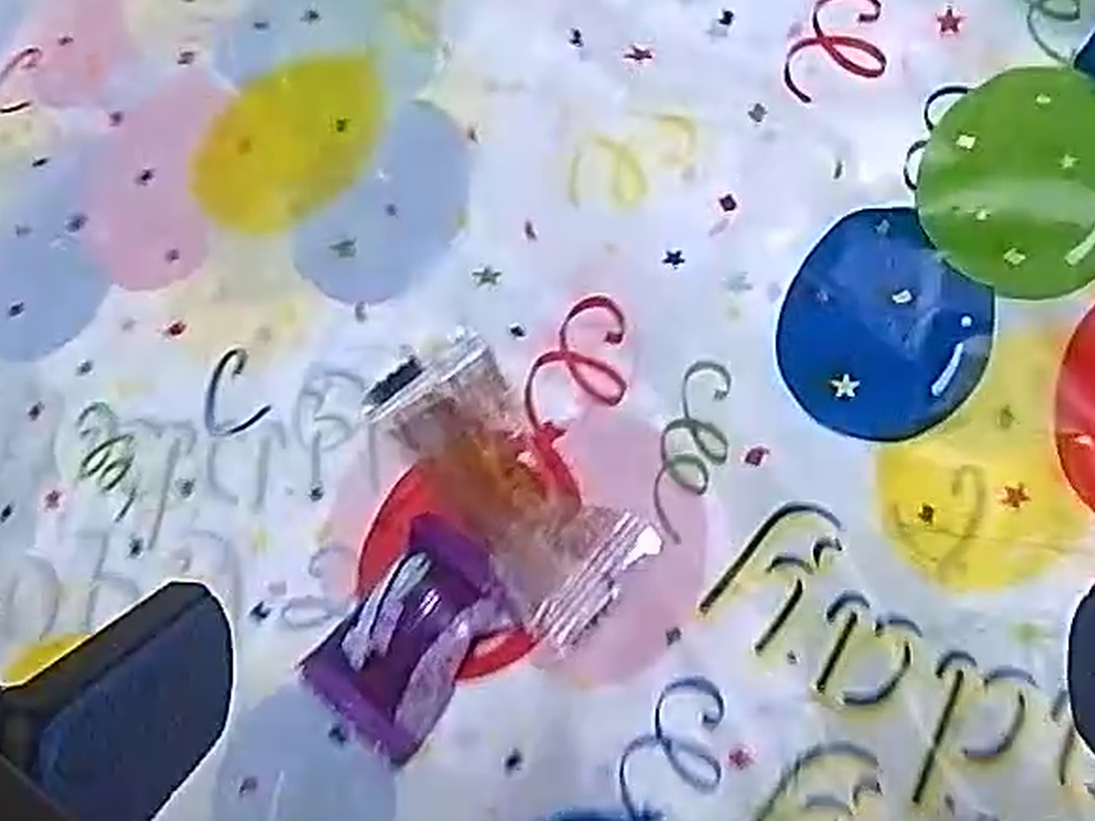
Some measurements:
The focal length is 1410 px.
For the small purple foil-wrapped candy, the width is 2.2 centimetres.
